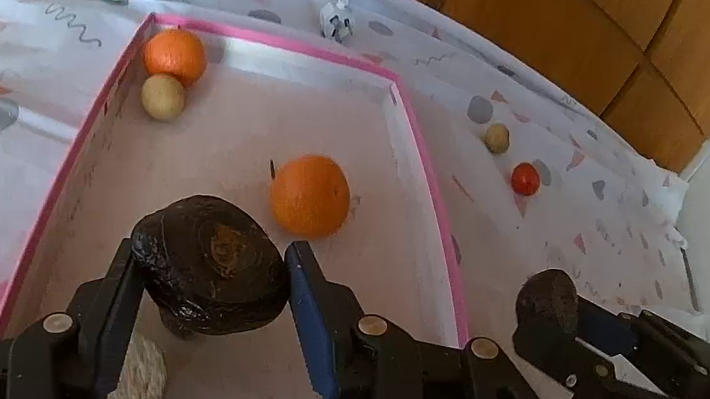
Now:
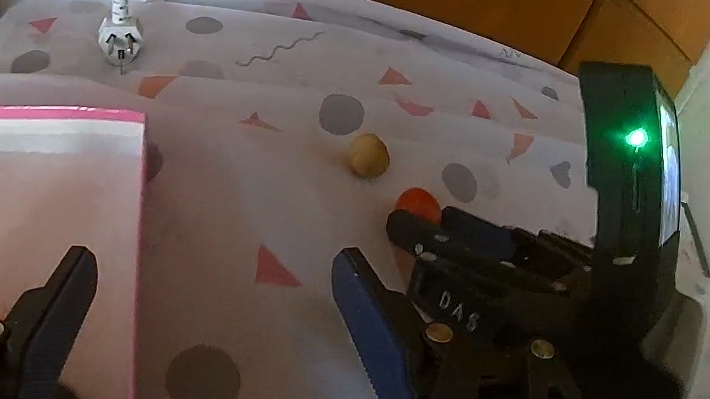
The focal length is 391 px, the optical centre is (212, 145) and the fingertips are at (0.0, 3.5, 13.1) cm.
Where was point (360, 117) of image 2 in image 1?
[490, 114]
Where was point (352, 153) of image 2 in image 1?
[489, 135]
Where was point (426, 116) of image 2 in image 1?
[526, 123]
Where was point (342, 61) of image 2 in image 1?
[470, 76]
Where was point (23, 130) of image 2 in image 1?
[296, 64]
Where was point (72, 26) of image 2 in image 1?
[285, 0]
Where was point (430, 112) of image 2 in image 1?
[528, 121]
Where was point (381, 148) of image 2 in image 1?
[507, 136]
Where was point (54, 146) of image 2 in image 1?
[318, 82]
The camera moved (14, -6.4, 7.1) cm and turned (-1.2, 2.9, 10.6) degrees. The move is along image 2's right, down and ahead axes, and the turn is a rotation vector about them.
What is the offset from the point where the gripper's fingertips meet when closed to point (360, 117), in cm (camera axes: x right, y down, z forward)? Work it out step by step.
Same point in image 1: (490, 114)
Lens distortion: too large to triangulate
Estimated depth ≈ 24.0 cm
Right of the camera ≈ 9.6 cm
Down from the camera ≈ -1.8 cm
Offset = (right, down, depth) − fingertips = (9.6, -1.8, 24.0) − (0.0, 3.5, 13.1) = (9.6, -5.3, 10.9) cm
Is that point where the fingertips would close? no
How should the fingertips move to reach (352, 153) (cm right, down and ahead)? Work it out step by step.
Same point in image 1: (489, 135)
Lens distortion: too large to triangulate
Estimated depth ≈ 21.8 cm
Right of the camera ≈ 8.2 cm
Down from the camera ≈ 0.5 cm
Offset = (right, down, depth) − fingertips = (8.2, 0.5, 21.8) − (0.0, 3.5, 13.1) = (8.2, -3.0, 8.7) cm
Is that point where the fingertips would close? no
